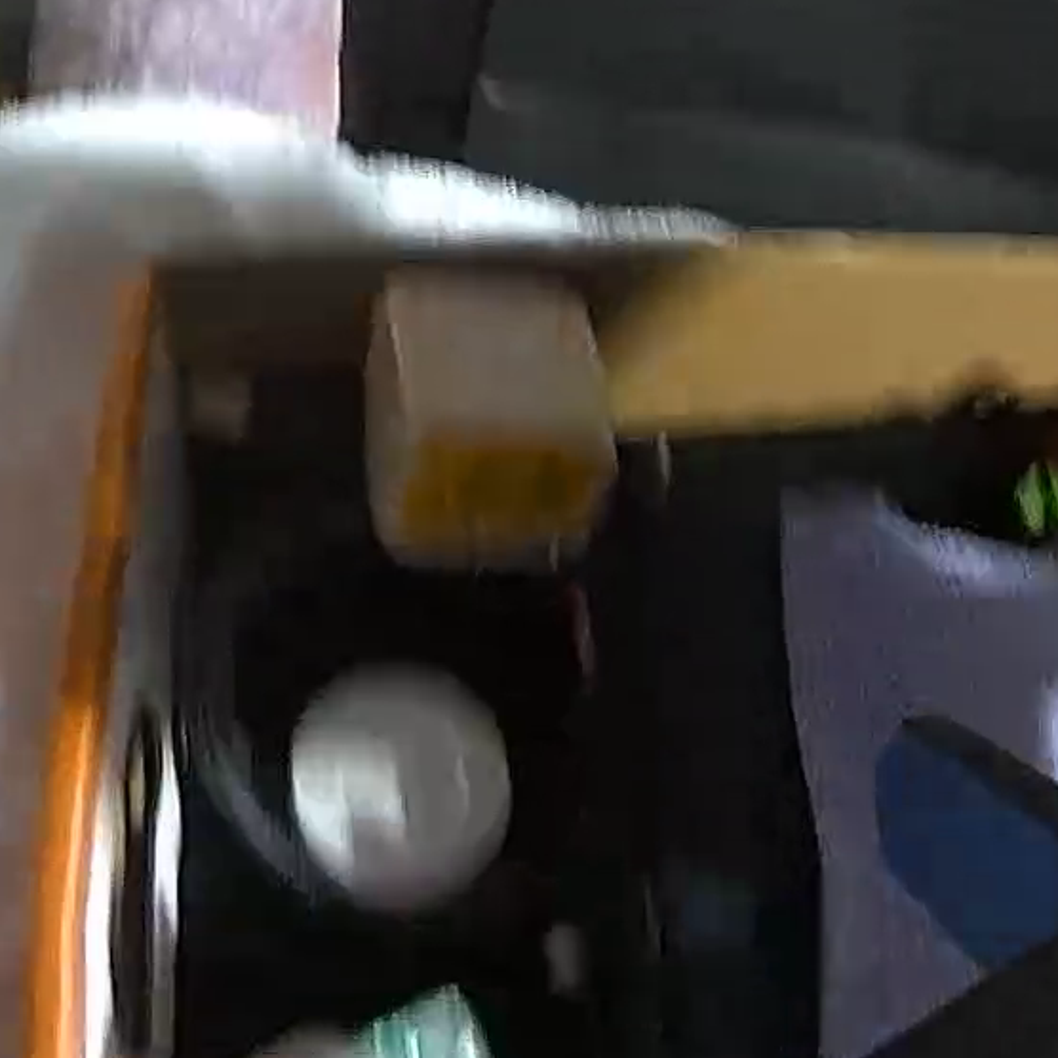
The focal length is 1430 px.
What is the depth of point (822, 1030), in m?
0.188
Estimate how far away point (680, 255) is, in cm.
27.5
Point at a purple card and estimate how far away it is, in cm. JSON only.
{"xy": [999, 687], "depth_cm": 23.1}
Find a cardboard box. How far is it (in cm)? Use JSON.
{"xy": [1018, 326], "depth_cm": 29.0}
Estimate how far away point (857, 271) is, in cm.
27.9
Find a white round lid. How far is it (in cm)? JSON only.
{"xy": [400, 783], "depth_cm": 24.2}
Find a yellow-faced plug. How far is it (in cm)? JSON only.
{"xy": [489, 421], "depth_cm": 24.5}
